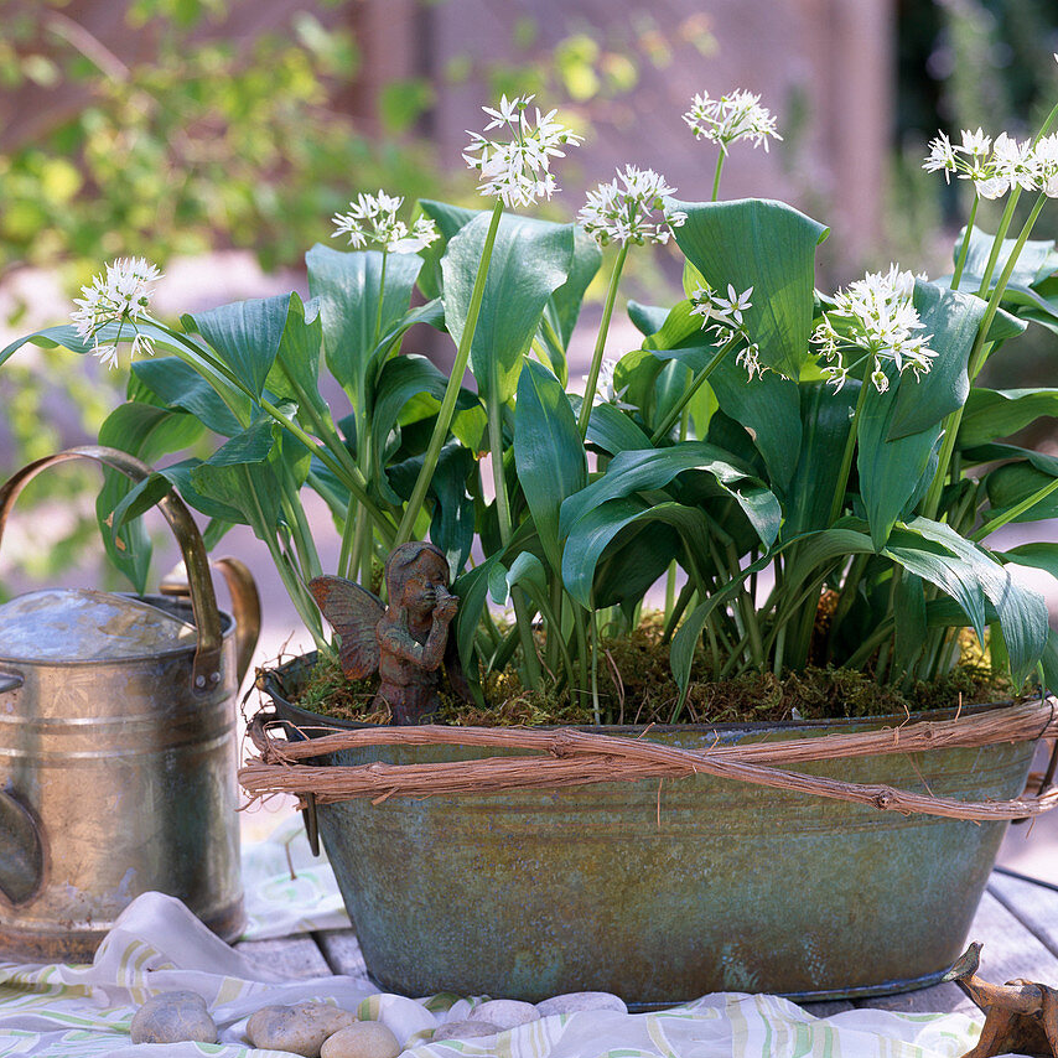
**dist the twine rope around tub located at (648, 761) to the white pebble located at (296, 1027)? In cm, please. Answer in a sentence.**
distance from the twine rope around tub located at (648, 761) to the white pebble located at (296, 1027) is roughly 21.1 cm

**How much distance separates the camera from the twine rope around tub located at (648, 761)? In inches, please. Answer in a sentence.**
The estimated depth of the twine rope around tub located at (648, 761) from the camera is 37.8 in.

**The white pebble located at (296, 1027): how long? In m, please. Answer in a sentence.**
A ruler laid along the white pebble located at (296, 1027) would read about 0.052 m.

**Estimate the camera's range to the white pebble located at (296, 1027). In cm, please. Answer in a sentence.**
The distance between the lens and the white pebble located at (296, 1027) is 99.5 cm.

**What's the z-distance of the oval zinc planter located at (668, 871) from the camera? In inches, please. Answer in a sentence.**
The oval zinc planter located at (668, 871) lies at roughly 39.7 in from the camera.

